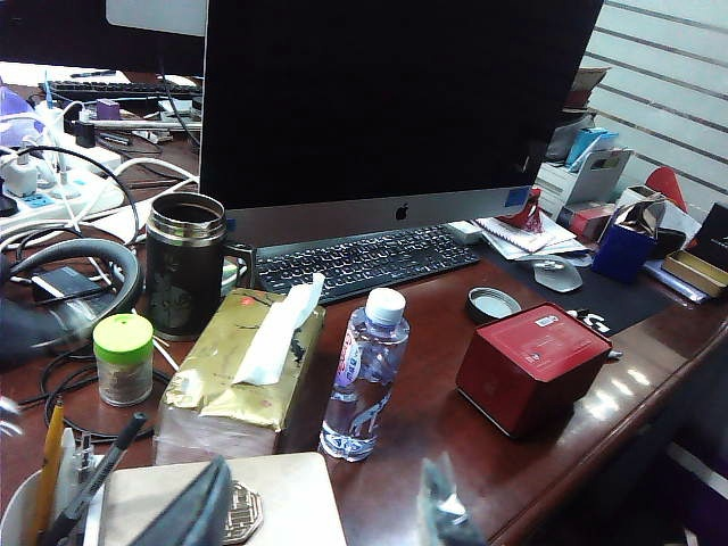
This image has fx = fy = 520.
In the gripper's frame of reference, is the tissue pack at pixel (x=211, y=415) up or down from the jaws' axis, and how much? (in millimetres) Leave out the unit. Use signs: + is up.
-238
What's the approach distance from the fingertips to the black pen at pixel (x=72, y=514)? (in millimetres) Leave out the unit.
123
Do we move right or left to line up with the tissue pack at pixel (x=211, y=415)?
left
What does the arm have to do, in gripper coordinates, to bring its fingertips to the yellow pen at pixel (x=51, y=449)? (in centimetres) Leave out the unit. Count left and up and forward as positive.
+19.3, -18.3, +15.2
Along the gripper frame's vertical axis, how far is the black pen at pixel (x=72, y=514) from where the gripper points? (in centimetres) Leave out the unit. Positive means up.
-20.5
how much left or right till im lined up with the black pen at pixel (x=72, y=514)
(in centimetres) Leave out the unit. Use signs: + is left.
+17.2
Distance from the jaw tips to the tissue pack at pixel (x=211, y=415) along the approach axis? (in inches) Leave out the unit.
9.2
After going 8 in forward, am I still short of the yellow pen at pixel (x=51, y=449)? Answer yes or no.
no
